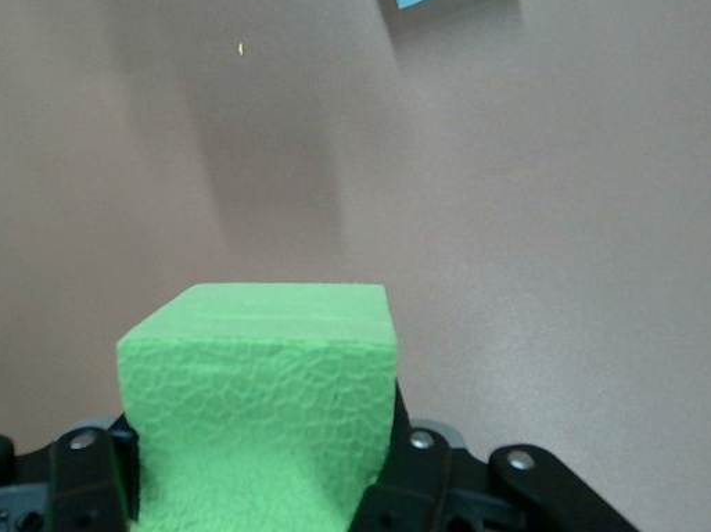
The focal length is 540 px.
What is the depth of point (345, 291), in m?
0.160
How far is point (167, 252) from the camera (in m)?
0.306
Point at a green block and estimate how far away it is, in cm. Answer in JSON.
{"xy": [257, 385], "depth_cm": 11.6}
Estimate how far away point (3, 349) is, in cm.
33.2
